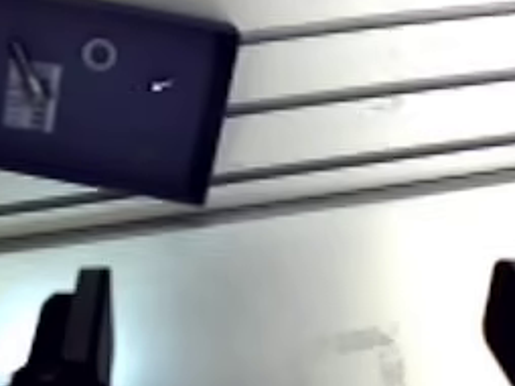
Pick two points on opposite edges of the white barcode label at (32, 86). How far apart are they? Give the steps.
Real size ≈ 5.0 cm
Opposite edges: (28, 131), (35, 62)
Apparent size = √((35 - 28)² + (131 - 62)²) = 69 px
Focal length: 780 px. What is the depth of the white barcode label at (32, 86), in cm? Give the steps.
Depth = focal length × real size / apparent size = 780 × 5.0 / 69 = 56.5 cm
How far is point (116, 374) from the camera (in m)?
0.621
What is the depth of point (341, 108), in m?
0.545
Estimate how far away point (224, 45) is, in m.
0.523
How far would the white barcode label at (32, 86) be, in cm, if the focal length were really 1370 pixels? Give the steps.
Depth = focal length × real size / apparent size = 1370 × 5.0 / 69 = 99.3 cm
